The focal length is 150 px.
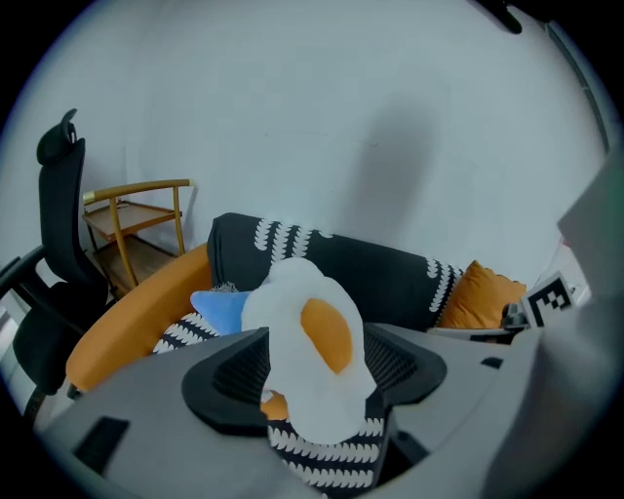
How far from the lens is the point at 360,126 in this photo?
343 millimetres

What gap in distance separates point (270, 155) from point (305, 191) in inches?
6.51

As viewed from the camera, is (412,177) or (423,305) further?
(423,305)

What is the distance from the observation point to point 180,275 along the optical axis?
365 mm

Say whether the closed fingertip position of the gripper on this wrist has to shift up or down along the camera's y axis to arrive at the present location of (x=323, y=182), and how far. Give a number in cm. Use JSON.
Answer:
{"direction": "up", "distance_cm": 26.4}

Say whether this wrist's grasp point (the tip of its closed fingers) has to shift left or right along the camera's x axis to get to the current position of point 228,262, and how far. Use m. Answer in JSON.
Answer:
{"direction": "left", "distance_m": 0.321}

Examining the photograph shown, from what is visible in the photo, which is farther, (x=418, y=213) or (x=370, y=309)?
(x=370, y=309)

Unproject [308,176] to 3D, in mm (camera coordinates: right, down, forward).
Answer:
(-17, -230, 433)

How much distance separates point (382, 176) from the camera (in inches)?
15.59

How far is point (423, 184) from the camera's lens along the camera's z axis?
1.244ft

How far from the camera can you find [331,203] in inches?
18.07

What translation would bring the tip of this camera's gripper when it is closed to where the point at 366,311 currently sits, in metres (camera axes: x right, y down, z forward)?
(0.174, 0.159, 0.374)

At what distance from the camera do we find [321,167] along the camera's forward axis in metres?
0.414

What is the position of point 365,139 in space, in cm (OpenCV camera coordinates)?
(14.8, -32.2, 35.9)

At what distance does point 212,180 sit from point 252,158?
198 millimetres

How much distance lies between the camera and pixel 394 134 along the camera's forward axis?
0.335m

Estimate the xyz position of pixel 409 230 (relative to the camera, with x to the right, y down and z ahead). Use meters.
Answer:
(0.322, -0.069, 0.447)

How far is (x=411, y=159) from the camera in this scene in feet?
1.167

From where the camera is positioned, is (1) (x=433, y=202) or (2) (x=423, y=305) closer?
(1) (x=433, y=202)

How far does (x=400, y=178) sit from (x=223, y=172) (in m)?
0.599

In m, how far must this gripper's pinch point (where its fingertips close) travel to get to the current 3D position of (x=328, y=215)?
0.406

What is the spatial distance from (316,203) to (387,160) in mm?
256

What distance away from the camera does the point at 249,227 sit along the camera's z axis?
0.491 meters

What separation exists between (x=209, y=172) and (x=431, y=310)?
1.001 m

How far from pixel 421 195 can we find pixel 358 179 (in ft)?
0.694
